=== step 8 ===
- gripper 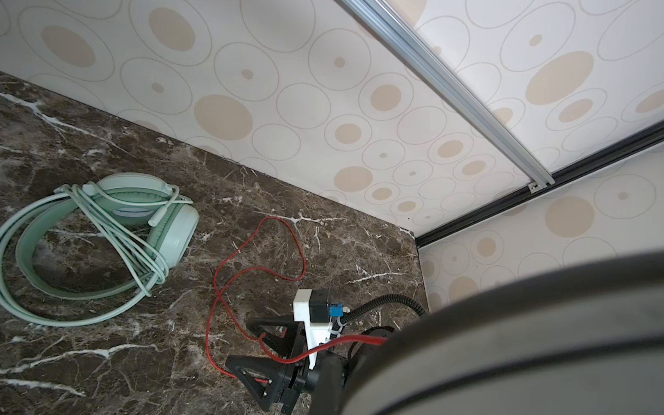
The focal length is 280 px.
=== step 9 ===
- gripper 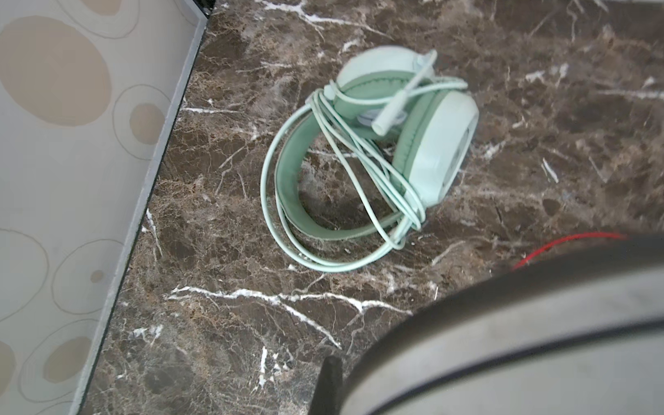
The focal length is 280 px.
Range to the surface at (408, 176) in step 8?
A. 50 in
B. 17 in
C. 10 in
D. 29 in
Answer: D
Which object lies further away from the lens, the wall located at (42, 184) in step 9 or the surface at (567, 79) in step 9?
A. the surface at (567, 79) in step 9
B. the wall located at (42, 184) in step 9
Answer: B
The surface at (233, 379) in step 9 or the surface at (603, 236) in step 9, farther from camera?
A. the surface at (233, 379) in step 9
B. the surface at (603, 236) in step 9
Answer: A
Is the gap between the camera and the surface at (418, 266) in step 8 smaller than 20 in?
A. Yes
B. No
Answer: B
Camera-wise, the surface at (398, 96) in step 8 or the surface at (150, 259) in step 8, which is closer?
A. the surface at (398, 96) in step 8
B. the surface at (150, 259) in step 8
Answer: B
